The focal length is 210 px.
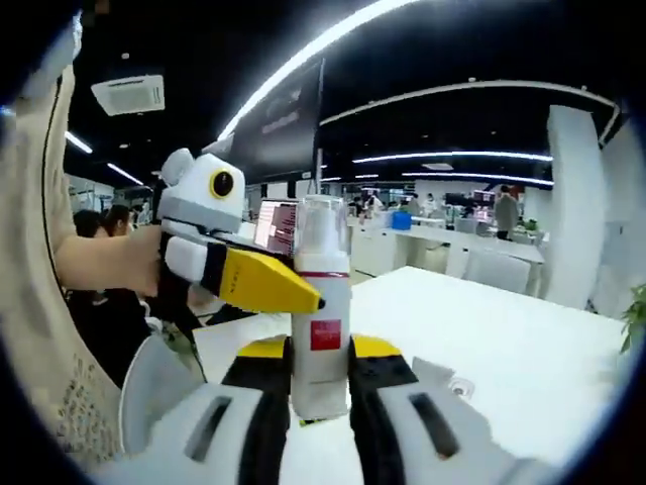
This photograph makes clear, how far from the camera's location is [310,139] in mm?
479

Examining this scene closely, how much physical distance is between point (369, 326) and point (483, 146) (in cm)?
463.2

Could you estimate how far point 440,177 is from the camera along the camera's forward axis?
16.064 feet

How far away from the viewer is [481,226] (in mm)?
3334

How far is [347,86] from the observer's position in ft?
7.45

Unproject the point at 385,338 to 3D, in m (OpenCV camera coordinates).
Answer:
(0.179, 0.275, 0.533)

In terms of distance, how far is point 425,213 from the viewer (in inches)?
187.67

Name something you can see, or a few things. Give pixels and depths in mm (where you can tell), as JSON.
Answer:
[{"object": "white bottle", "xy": [325, 366], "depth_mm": 92}, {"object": "white table", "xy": [525, 333]}]

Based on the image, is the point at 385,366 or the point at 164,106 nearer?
the point at 385,366

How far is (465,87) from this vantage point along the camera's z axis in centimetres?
155.1

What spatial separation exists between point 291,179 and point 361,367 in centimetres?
52.4

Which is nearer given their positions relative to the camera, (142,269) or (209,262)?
(209,262)

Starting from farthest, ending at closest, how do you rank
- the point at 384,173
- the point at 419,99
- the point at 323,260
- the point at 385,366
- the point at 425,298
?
the point at 384,173, the point at 419,99, the point at 425,298, the point at 323,260, the point at 385,366

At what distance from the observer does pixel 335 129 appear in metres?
3.97

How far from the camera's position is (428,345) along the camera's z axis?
0.48 m

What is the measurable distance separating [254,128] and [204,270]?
758 millimetres

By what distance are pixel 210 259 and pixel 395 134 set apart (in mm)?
4603

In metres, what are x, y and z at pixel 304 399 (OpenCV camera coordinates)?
(-0.009, 0.083, 0.088)
